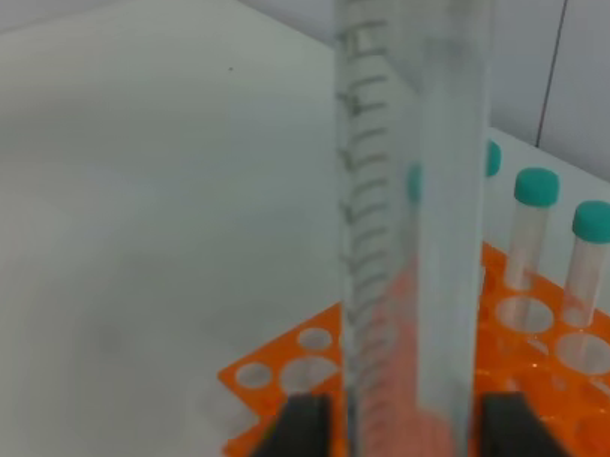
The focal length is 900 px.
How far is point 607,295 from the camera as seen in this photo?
524 mm

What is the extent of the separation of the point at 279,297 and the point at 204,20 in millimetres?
395

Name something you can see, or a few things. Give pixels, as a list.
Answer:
- clear tube (409, 238)

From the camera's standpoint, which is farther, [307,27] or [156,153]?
[307,27]

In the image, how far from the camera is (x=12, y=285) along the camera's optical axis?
52.8 centimetres

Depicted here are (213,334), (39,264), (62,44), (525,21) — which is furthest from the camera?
(62,44)

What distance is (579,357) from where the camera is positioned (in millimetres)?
406

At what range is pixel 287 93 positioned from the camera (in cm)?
72.6

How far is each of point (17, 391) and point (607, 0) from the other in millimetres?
420

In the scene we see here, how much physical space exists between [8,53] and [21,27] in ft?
0.156

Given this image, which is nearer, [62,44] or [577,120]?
[577,120]

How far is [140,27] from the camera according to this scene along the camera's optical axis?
81.5 centimetres

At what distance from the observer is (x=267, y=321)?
1.662 ft

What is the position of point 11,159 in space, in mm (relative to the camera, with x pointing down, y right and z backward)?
(-47, -199, -634)

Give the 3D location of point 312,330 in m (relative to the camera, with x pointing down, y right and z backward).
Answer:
(0.047, 0.003, -0.420)

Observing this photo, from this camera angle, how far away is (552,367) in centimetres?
39.8

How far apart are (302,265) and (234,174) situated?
11.0 centimetres

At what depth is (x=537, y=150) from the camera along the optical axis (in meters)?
0.656
